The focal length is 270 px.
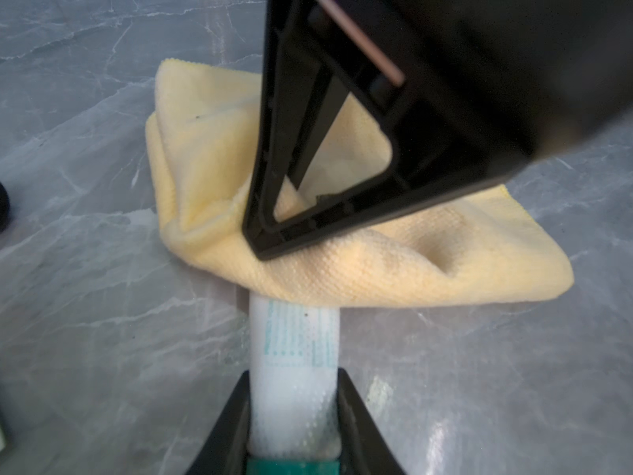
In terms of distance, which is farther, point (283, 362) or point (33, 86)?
point (33, 86)

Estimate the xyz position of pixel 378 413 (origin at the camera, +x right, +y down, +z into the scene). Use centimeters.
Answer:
(2.3, 6.2, 10.4)

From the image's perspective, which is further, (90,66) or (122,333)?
(90,66)

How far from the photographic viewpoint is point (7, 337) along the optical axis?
9.3 cm

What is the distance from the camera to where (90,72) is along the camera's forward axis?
169 millimetres

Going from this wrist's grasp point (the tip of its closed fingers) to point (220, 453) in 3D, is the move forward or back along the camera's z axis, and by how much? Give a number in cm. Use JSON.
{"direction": "back", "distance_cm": 3.6}

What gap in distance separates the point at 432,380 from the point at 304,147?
100mm

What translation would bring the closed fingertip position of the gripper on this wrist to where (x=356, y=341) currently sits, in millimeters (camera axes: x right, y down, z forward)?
(24, -8, 19)

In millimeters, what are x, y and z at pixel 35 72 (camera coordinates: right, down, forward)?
(-189, -104, 161)

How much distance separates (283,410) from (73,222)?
0.412 ft

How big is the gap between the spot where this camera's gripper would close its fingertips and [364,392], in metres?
0.029

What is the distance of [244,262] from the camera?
0.100 meters

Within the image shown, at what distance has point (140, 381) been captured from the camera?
95 millimetres

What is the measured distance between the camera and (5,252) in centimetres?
10.6

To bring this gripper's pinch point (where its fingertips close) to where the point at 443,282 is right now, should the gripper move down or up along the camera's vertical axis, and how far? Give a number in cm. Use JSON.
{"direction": "up", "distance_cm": 3.4}

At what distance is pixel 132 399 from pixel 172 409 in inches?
0.59

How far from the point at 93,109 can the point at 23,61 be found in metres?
0.074

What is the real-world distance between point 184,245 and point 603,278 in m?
0.213

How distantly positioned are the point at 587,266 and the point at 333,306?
154 mm

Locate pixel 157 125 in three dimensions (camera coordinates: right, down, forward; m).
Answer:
(-0.077, -0.051, 0.122)

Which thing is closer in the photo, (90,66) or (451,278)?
(451,278)

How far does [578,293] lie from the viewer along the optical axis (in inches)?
5.81

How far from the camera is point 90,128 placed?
0.480ft

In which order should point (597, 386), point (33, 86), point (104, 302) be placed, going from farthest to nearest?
point (33, 86) → point (597, 386) → point (104, 302)

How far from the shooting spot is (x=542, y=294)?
0.402ft

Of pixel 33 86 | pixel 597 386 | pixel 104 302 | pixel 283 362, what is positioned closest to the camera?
pixel 283 362

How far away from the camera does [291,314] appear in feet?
0.306
